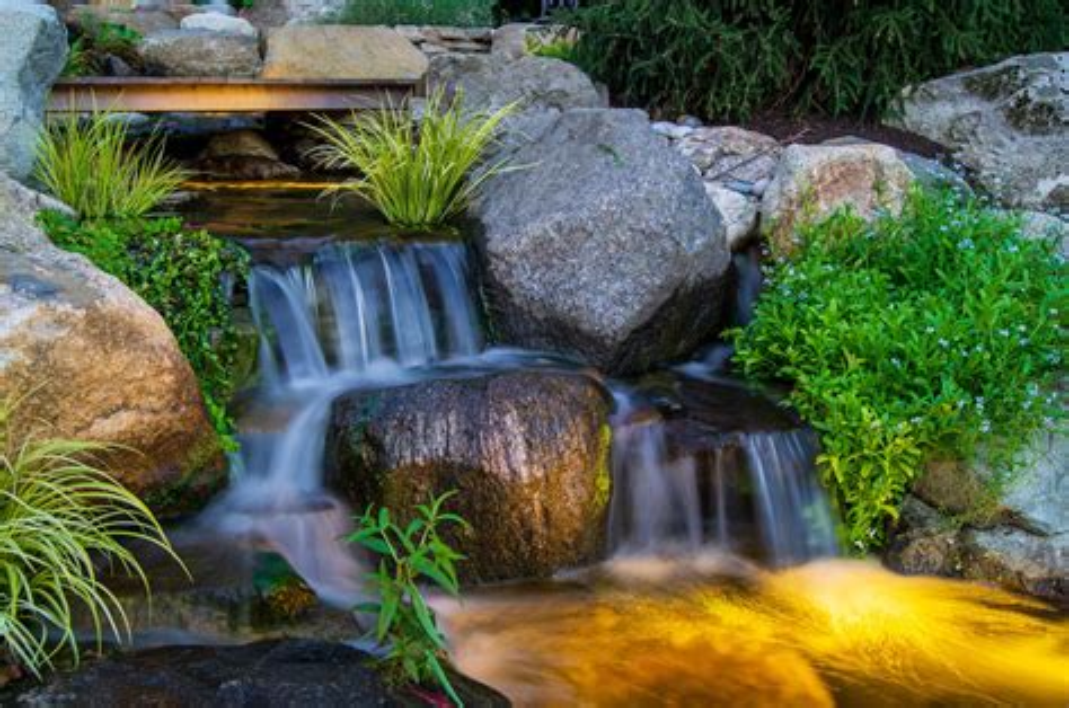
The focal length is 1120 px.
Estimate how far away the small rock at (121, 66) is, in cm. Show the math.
Endpoints: (105, 70), (134, 70)
Real size ≈ 21.6 cm
Size in the image = 134 − 105 = 29 px
Distance from the camera = focal length × real size / size in the image = 1120 × 21.6 / 29 = 834.2 cm
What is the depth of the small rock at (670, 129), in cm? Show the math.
Endpoints: (651, 124), (693, 131)
Real size ≈ 28.9 cm
Size in the image = √((693 − 651)² + (131 − 124)²) = 43 px
Distance from the camera = focal length × real size / size in the image = 1120 × 28.9 / 43 = 752.7 cm
